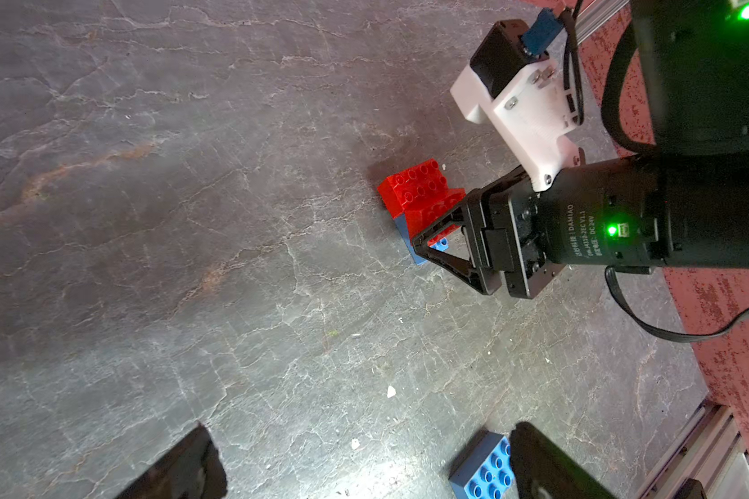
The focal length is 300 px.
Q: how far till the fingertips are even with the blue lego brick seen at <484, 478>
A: About 9.2 centimeters.
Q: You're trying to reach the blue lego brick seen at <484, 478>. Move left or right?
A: Right.
